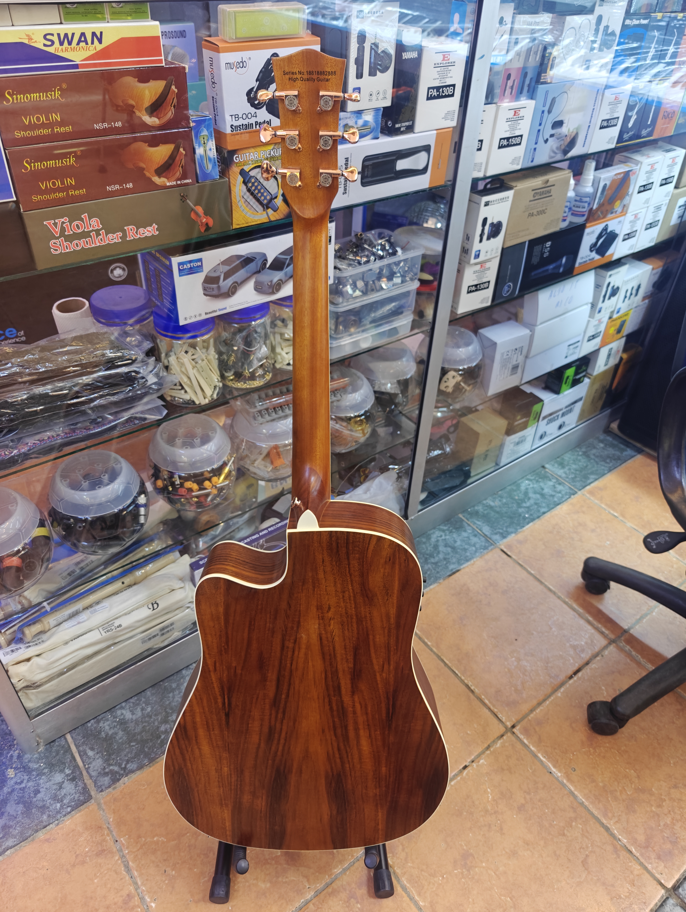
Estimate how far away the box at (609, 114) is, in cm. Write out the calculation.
Opposite edges: (630, 84), (589, 151)
Real size ≈ 15.8 cm
Size in pixels = √((630 - 589)² + (151 - 84)²) = 79 px
Focal length ≈ 630 px
Depth = focal length × real size / size in pixels = 630 × 15.8 / 79 = 126.0 cm
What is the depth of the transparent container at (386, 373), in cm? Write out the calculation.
Opposite edges: (364, 353), (403, 406)
Real size ≈ 14.3 cm
Size in pixels = √((403 - 364)² + (406 - 353)²) = 66 px
Depth = focal length × real size / size in pixels = 630 × 14.3 / 66 = 136.5 cm
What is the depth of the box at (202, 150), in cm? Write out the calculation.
Opposite edges: (200, 112), (208, 180)
Real size ≈ 8.9 cm
Size in pixels = √((208 - 200)² + (180 - 112)²) = 68 px
Depth = focal length × real size / size in pixels = 630 × 8.9 / 68 = 82.5 cm
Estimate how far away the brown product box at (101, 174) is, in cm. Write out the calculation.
Opposite edges: (12, 180), (193, 152)
Real size ≈ 22.5 cm
Size in pixels = √((193 - 12)² + (180 - 152)²) = 183 px
Depth = focal length × real size / size in pixels = 630 × 22.5 / 183 = 77.5 cm
